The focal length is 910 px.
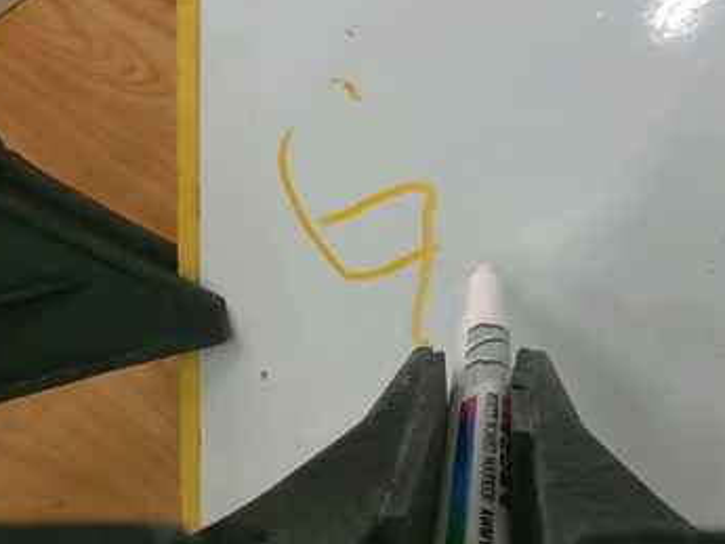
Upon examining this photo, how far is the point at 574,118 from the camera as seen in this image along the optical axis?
18.6 centimetres

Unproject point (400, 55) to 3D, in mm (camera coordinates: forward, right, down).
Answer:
(198, 9, -47)

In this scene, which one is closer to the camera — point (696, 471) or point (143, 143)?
point (696, 471)

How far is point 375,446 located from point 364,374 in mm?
127

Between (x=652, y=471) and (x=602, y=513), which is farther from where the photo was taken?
(x=652, y=471)

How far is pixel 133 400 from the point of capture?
42.3 cm

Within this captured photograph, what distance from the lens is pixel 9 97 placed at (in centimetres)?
55.9

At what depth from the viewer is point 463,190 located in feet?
0.67

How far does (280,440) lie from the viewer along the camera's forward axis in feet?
0.82

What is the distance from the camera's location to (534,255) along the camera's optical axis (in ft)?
0.66

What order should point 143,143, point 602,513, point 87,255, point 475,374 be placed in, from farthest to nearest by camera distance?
point 143,143, point 87,255, point 475,374, point 602,513

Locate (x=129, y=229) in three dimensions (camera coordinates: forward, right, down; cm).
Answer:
(24.8, -5.9, -1.1)

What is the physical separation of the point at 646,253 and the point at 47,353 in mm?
149

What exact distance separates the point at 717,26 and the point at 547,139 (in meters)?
0.04

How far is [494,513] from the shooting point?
102 millimetres

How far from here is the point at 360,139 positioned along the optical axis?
0.21 metres

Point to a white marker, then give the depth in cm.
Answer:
[475, 492], 10.6 cm

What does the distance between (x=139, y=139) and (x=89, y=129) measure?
33mm
